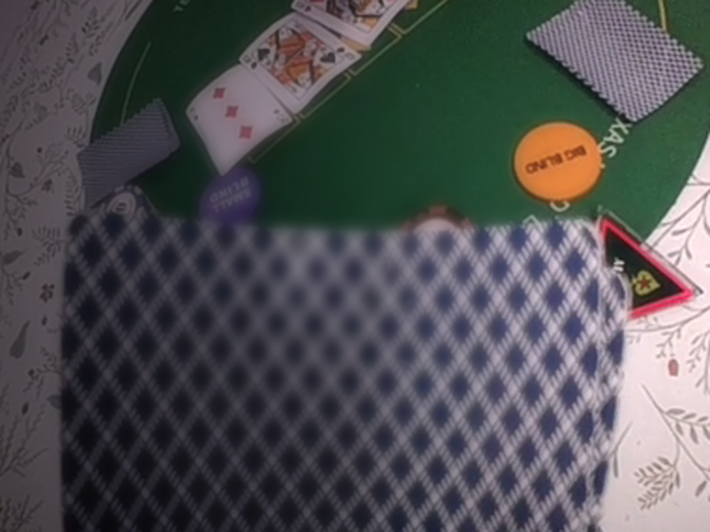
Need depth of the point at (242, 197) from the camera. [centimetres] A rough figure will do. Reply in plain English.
About 41 centimeters from the camera.

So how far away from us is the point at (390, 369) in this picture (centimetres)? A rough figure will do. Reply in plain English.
About 6 centimeters from the camera.

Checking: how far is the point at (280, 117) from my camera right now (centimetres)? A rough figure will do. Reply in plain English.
I'd estimate 42 centimeters.

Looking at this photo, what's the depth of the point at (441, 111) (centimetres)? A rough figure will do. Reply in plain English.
About 38 centimeters from the camera.

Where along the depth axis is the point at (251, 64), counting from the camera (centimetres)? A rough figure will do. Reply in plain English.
I'd say 45 centimeters.

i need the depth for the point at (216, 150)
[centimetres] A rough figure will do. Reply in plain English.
Maybe 43 centimeters.

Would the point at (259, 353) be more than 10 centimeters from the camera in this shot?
nope

